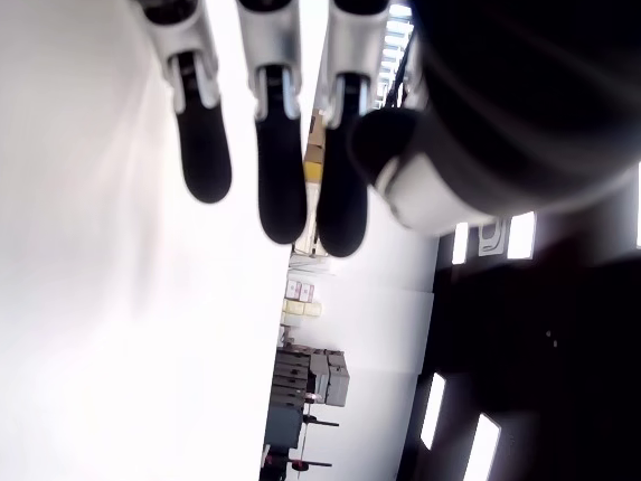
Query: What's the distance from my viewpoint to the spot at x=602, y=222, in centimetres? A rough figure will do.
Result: 281 centimetres
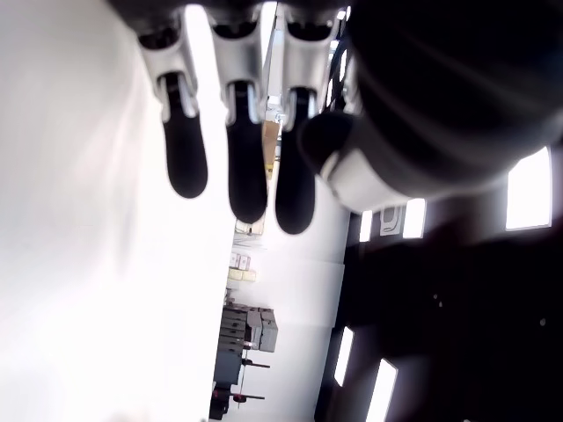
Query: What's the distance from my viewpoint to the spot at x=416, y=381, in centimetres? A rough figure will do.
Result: 323 centimetres
